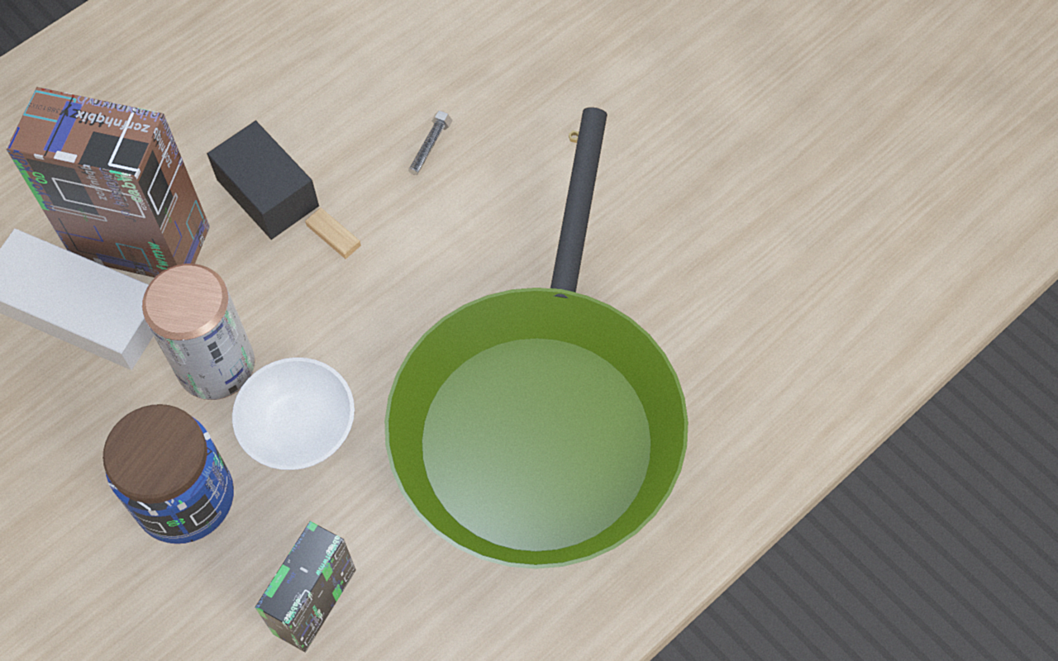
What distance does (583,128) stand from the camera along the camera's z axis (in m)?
1.217

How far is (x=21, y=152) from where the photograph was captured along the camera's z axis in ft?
3.565

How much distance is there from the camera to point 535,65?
4.372 feet

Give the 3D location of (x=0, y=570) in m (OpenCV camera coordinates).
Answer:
(-0.416, 0.189, 1.120)

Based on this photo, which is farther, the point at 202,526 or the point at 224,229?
the point at 224,229

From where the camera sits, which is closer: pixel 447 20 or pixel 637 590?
pixel 637 590

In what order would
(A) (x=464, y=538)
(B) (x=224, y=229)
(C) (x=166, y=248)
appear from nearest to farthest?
(A) (x=464, y=538) → (C) (x=166, y=248) → (B) (x=224, y=229)

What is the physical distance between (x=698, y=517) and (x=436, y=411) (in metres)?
0.230

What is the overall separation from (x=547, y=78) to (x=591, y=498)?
415 mm

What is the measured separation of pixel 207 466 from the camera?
106.3 cm

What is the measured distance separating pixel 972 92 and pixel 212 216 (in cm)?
70.3

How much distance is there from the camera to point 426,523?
108.7cm

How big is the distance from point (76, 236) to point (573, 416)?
1.458ft

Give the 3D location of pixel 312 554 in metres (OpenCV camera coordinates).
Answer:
(-0.159, 0.164, 1.041)

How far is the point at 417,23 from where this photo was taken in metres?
1.356

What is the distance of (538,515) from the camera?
44.57 inches

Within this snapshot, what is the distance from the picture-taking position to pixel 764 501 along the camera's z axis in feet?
3.742
